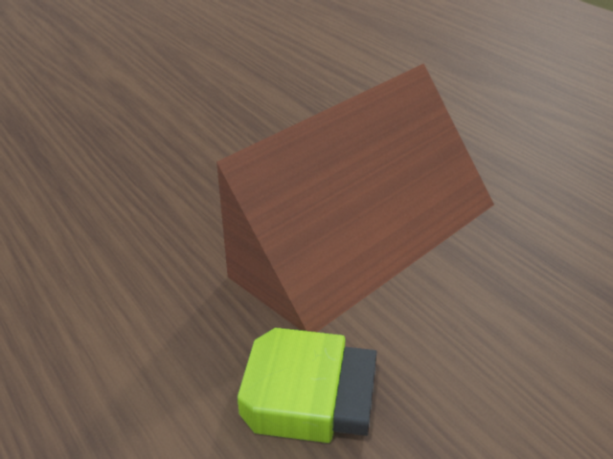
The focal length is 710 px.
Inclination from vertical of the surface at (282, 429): 0°
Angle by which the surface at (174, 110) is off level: 0°
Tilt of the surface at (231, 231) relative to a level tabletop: 90°
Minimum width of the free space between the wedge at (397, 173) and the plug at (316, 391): 0.9 cm
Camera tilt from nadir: 53°
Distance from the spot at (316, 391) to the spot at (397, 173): 11.0 cm
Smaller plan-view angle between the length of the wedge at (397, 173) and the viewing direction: 46°
